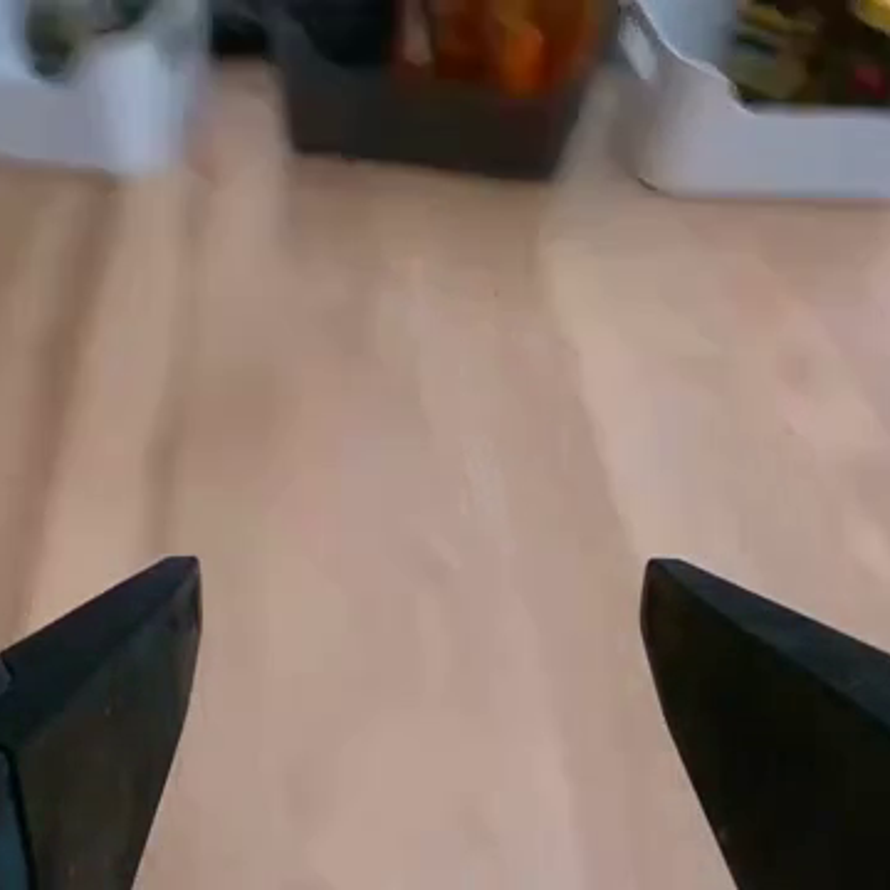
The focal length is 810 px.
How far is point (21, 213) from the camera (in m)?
0.452
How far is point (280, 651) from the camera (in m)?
0.291
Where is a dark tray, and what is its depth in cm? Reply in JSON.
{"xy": [372, 114], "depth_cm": 47.1}
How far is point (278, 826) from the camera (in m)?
0.252
